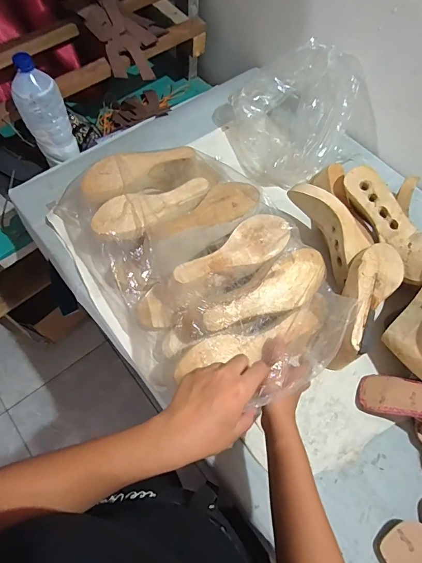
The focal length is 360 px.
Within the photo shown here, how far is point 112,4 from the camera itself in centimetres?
83.5

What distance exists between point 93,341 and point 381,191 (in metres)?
1.12

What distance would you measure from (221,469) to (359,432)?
21.6cm

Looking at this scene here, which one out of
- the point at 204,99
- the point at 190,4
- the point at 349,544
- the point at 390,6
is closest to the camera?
the point at 349,544

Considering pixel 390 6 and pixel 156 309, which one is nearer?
pixel 156 309

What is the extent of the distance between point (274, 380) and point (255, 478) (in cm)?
18.9

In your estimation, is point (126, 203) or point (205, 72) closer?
point (126, 203)

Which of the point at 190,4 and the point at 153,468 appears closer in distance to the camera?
the point at 153,468

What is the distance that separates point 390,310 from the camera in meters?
0.63

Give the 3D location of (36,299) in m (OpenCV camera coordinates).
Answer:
(-0.596, 0.061, 1.224)

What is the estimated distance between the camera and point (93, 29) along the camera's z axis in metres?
0.84

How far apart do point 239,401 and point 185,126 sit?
685mm

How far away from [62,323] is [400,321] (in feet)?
3.60

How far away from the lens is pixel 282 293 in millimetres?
525

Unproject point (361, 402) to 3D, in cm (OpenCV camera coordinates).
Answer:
(23.5, 18.8, 56.0)

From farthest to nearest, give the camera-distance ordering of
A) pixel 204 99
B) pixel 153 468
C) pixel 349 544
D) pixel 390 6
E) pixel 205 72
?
1. pixel 205 72
2. pixel 204 99
3. pixel 390 6
4. pixel 349 544
5. pixel 153 468

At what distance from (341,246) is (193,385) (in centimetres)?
39.7

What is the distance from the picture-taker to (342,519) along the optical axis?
0.50 m

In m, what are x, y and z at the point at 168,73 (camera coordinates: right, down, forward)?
(-0.138, -0.681, 1.173)

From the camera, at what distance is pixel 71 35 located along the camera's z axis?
0.88m

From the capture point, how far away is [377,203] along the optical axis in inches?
25.07

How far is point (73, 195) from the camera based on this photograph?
0.65 metres

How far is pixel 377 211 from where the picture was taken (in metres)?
0.64
